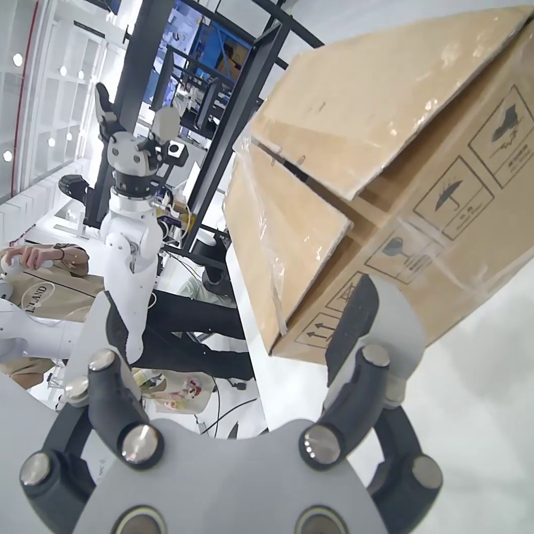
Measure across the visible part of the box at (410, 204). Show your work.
Actual size ≈ 26.8 cm
Opposite edges: (369, 34), (442, 335)
Size in the image = √((442 − 369)² + (335 − 34)²) = 310 px
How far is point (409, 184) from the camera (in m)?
0.130
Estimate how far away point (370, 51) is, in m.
0.174
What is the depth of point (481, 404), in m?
0.185
